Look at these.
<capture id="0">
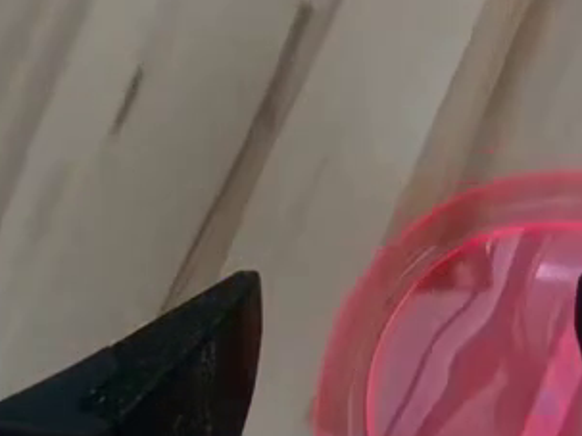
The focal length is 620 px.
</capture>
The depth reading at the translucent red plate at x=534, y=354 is 0.198m.
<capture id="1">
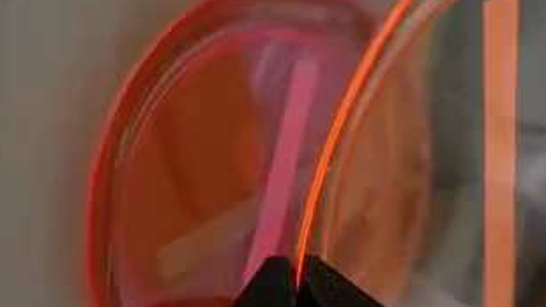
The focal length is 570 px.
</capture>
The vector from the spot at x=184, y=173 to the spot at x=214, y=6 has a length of 0.056m.
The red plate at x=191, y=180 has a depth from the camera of 0.192m.
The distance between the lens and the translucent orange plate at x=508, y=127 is 0.163m.
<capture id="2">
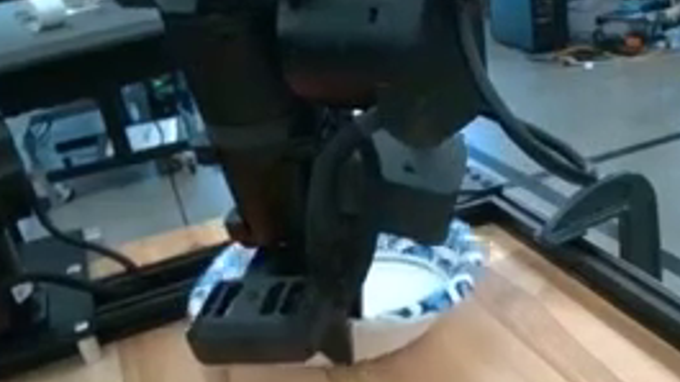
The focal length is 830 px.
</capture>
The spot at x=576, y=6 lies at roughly 4.962m from the camera.
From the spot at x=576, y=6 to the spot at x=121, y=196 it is 2.952m.
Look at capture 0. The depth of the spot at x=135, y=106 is 0.198m.
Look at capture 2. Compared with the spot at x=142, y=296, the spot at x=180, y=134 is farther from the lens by 3.068m.
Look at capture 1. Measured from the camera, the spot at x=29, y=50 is 0.156m away.
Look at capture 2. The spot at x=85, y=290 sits 0.615m from the camera.
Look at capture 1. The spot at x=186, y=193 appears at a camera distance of 0.191m.
